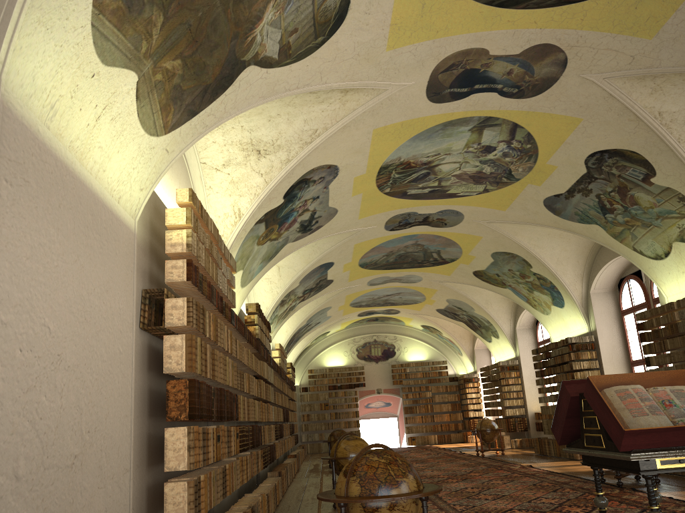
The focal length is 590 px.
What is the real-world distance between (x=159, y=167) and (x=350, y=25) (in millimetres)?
3293

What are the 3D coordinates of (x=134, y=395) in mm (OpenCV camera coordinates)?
(-2339, 1425, 6658)

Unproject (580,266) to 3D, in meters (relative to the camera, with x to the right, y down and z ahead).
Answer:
(7.82, -0.05, 19.46)

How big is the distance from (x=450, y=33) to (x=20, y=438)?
805cm

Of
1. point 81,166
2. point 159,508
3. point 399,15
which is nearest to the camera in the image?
point 81,166

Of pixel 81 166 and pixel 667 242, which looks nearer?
pixel 81 166

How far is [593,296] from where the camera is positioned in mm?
19644

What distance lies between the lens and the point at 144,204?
7.21 m

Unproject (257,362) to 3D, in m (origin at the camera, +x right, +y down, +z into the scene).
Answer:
(-2.06, 2.29, 14.43)

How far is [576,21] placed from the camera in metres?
9.21

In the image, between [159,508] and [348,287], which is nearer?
[159,508]

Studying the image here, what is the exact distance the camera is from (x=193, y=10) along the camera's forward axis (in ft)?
19.9

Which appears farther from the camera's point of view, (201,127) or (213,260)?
(213,260)

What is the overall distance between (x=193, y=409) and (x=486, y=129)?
28.6 feet

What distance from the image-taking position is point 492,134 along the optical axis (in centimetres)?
1285

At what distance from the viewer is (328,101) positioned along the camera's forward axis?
10.3 metres

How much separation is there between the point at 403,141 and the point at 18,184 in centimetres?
936

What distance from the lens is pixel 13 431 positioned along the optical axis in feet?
13.3

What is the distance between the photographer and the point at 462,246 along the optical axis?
67.9 ft

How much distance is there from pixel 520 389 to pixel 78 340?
79.4ft

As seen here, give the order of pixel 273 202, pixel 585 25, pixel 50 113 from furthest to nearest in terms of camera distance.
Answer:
pixel 273 202
pixel 585 25
pixel 50 113

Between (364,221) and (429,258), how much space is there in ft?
19.7

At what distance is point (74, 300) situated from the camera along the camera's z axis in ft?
17.0
